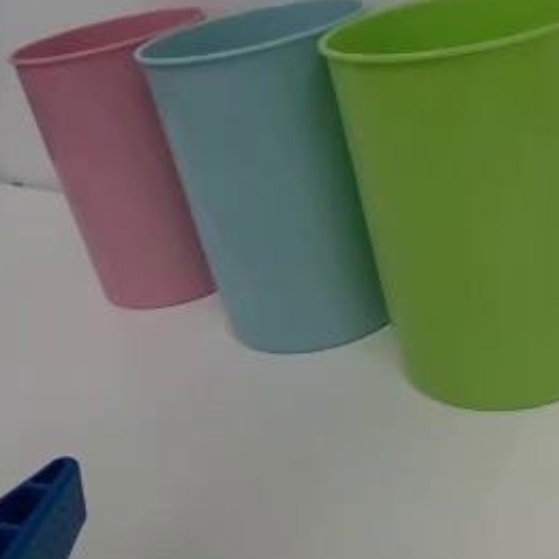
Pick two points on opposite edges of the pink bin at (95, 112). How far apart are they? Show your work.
Actual size ≈ 25.8 cm
Opposite edges: (107, 19), (116, 302)
Apparent size = √((116 - 107)² + (302 - 19)²) = 283 px
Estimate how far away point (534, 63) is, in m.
0.42
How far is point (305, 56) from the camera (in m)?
0.52
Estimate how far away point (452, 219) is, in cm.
45.7
